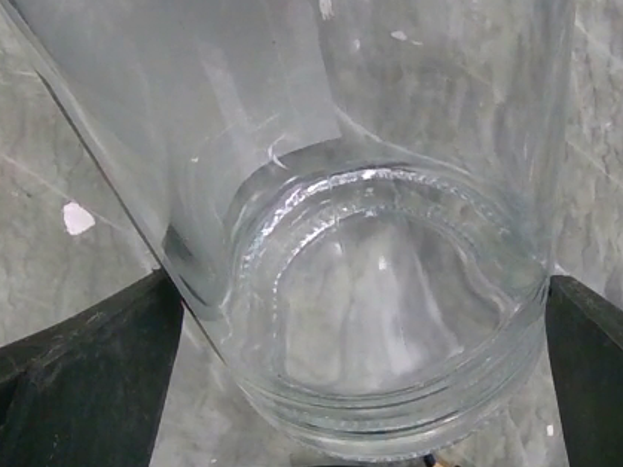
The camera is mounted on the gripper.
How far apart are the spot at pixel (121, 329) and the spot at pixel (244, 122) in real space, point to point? ~3.7 inches.
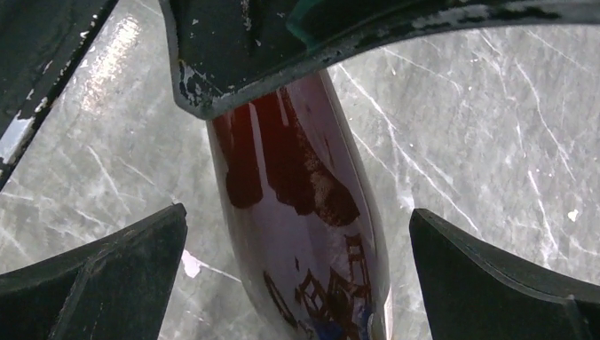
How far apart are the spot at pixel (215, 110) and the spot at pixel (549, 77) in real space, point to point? ~14.7 inches.
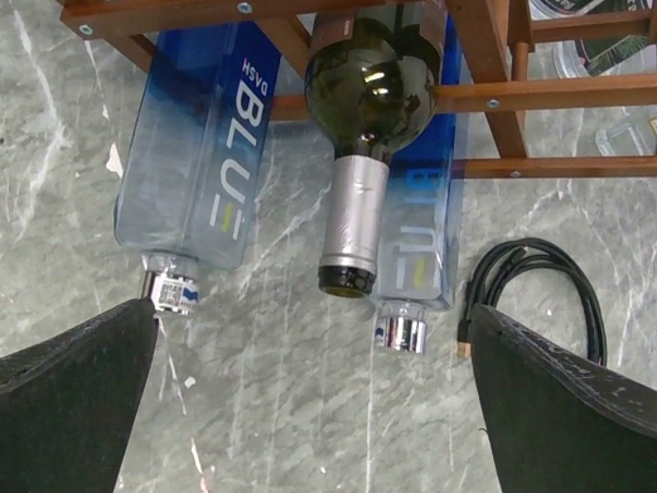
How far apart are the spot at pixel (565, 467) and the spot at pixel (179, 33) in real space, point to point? ~12.7 inches.
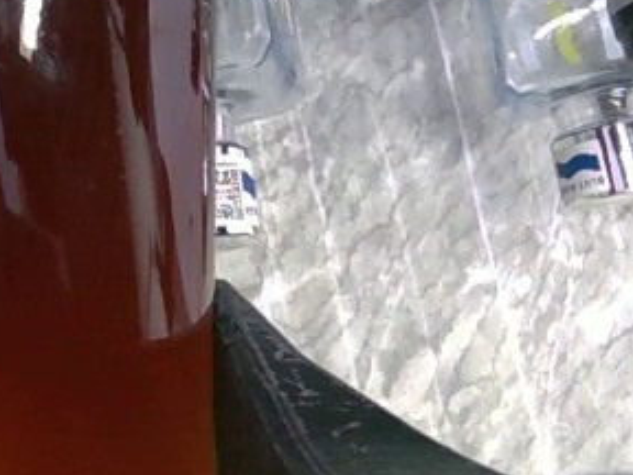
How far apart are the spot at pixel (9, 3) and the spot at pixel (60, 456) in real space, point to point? ~2.1 inches.
